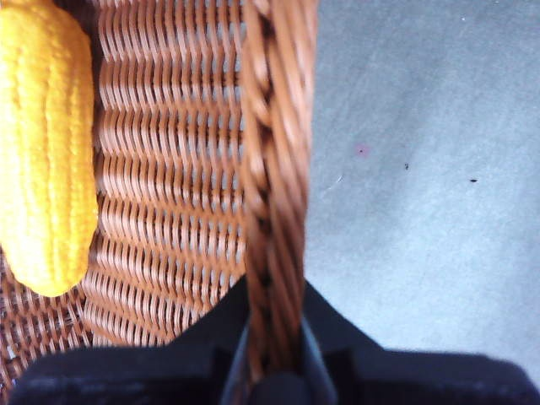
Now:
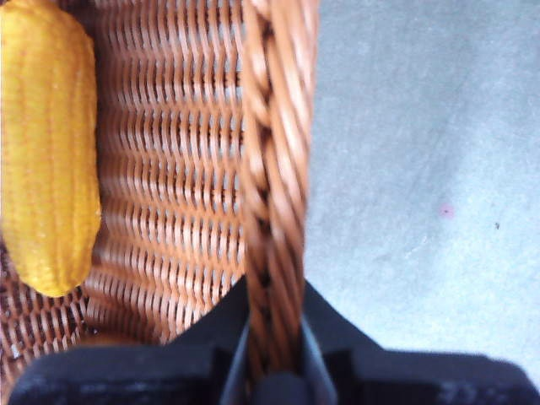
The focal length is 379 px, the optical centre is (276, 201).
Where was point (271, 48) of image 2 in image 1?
moved
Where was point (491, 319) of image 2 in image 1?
[395, 254]
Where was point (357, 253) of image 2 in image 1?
hidden
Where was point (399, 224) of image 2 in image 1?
[316, 163]
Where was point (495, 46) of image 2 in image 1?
out of view
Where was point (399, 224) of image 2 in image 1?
[317, 162]
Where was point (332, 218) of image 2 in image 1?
hidden
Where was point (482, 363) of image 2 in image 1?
on the gripper
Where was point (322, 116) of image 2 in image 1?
hidden
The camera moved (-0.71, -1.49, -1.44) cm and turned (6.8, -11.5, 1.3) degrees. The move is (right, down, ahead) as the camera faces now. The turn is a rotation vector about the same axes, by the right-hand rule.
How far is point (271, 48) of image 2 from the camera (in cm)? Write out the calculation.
In image 1: it moved, so can't triangulate
Depth by eye ≈ 8.1 cm
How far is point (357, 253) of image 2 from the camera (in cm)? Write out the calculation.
In image 1: hidden, so can't triangulate
Depth by eye ≈ 31.6 cm
